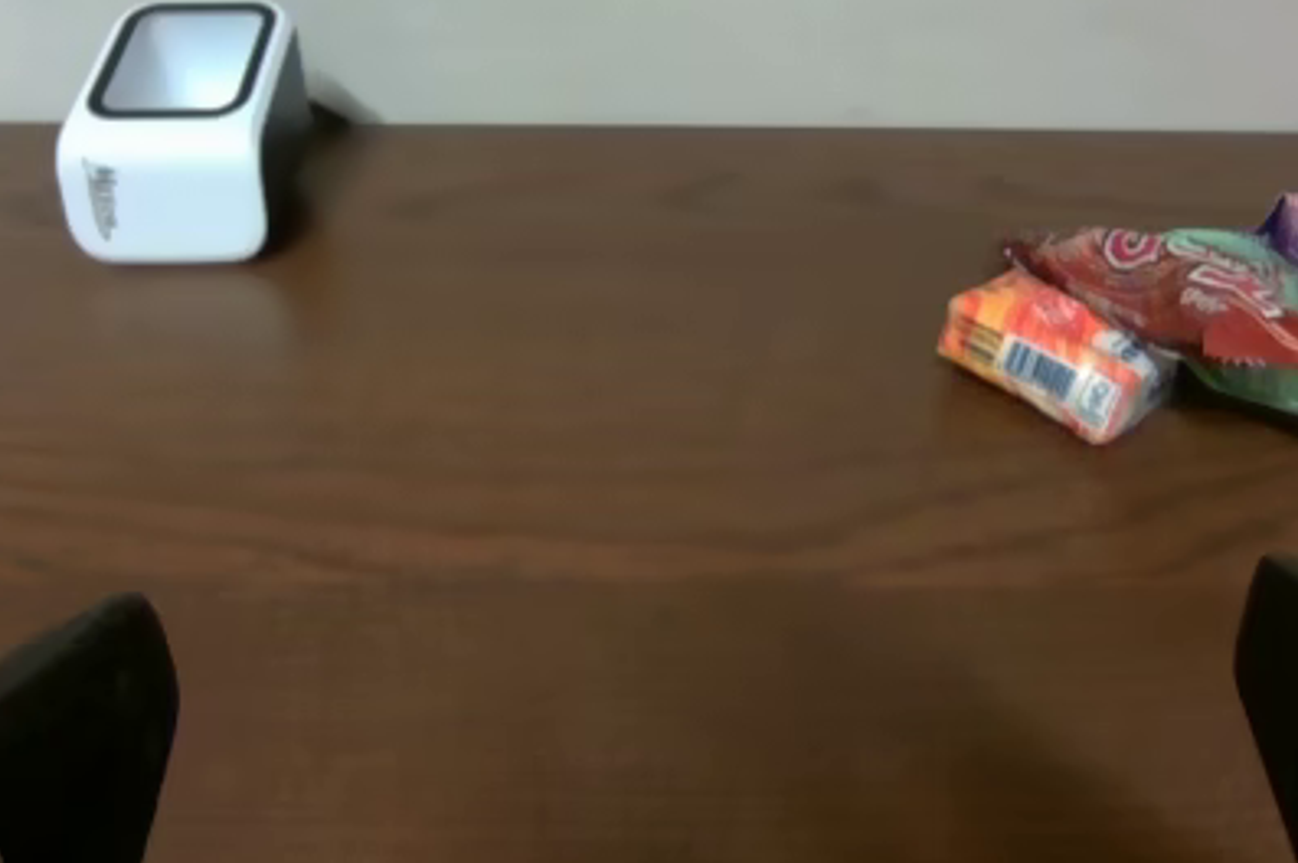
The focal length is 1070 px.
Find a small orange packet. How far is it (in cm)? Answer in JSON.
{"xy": [1028, 338], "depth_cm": 38.7}
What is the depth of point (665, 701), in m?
0.288
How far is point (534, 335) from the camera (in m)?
0.439
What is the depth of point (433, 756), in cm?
27.2
